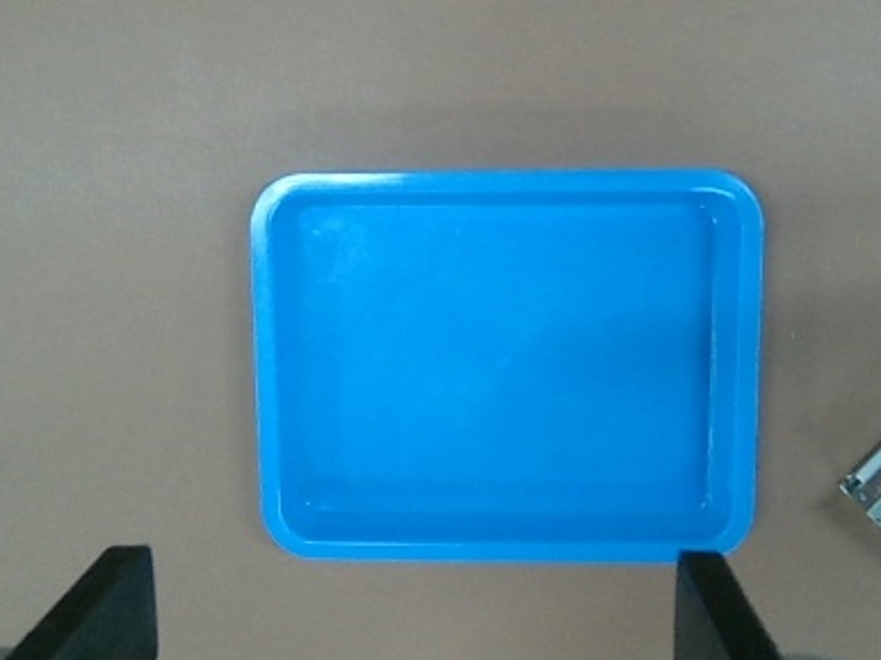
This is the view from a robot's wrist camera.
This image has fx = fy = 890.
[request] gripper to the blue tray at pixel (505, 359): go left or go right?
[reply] right
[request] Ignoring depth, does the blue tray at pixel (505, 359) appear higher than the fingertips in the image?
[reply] yes
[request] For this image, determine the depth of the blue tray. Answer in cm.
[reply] approx. 61.0 cm
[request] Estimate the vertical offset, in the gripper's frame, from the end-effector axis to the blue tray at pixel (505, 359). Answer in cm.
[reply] down by 4.1 cm
